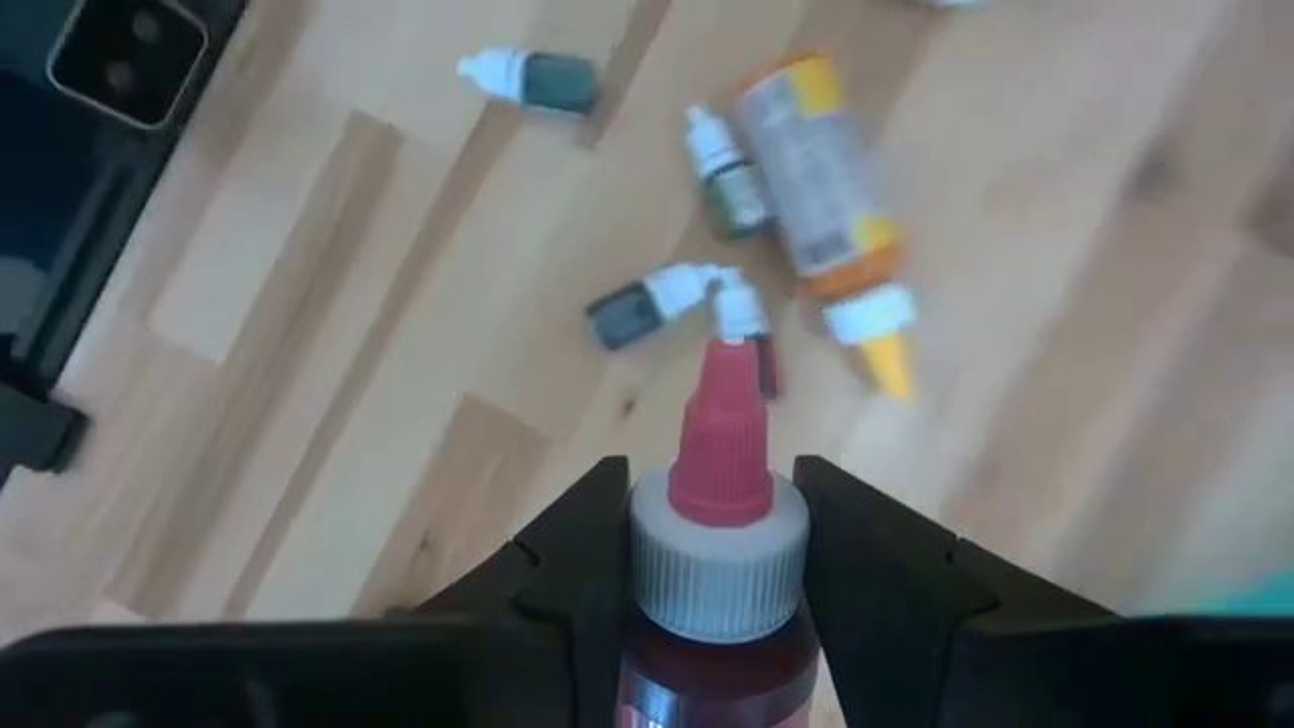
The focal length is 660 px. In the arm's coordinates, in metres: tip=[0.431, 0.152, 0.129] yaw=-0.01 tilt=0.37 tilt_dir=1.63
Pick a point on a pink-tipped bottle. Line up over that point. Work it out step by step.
Pink-tipped bottle: at (720, 646)
Where the gripper would land: (712, 479)
Gap right in the picture ≈ 0.000 m
Gap up in the picture ≈ -0.021 m
Picture right, in the arm's axes = (cos(yaw), sin(yaw)) = (cos(-0.01), sin(-0.01)) = (1.000, -0.010)
Picture up, in the arm's axes = (-sin(yaw), cos(yaw)) = (0.010, 1.000)
Move = gap right × picture right + gap up × picture up = 0.000 × (1.000, -0.010) + (-0.021) × (0.010, 1.000) = (0.000, -0.021) m
Target = tip + move = (0.431, 0.152) + (0.000, -0.021) = (0.431, 0.131) m
Length of the move = √(0.000² + (-0.021)²) = 0.021 m
Lined up before the move (within 0.02 m)? 0.021 ≥ 0.02, so no
